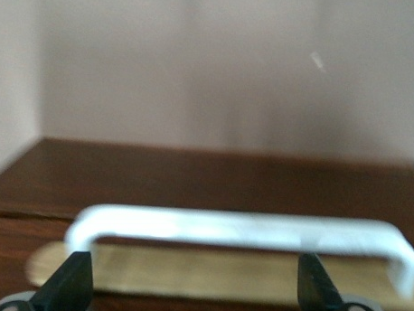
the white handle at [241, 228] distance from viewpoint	16 centimetres
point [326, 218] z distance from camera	24 centimetres
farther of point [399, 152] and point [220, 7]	point [399, 152]
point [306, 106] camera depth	30 centimetres
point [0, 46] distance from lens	28 centimetres
